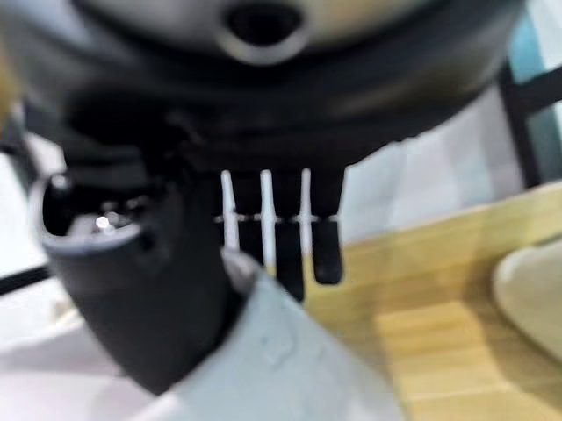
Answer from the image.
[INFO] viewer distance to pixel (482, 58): 45 millimeters
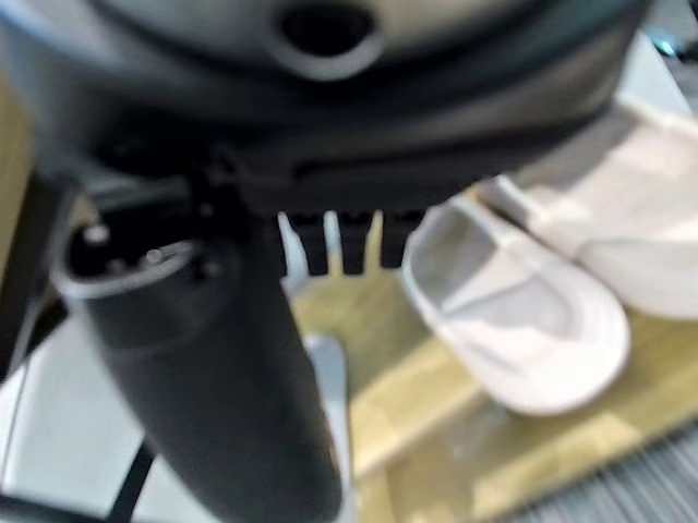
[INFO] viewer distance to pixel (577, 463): 305 millimeters
